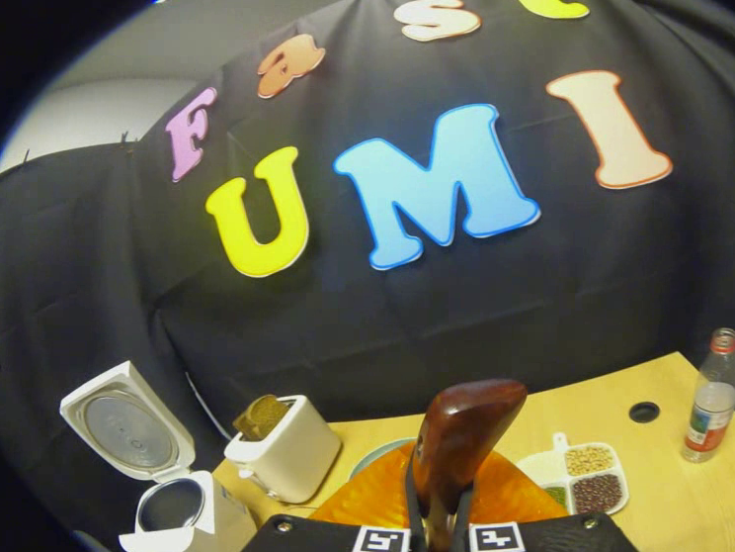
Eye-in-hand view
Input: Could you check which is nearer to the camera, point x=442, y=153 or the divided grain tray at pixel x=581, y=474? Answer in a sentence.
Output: In the comparison between point x=442, y=153 and the divided grain tray at pixel x=581, y=474, the closer to the camera is the divided grain tray at pixel x=581, y=474.
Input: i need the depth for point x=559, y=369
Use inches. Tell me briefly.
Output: Point x=559, y=369 has a depth from the camera of 19.8 in.
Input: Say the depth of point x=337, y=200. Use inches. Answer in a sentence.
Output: The estimated depth of point x=337, y=200 from the camera is 25.2 in.
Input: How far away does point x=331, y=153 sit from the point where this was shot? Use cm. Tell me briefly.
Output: The depth of point x=331, y=153 is 63.1 cm.
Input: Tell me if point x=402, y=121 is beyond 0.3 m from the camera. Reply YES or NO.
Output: YES
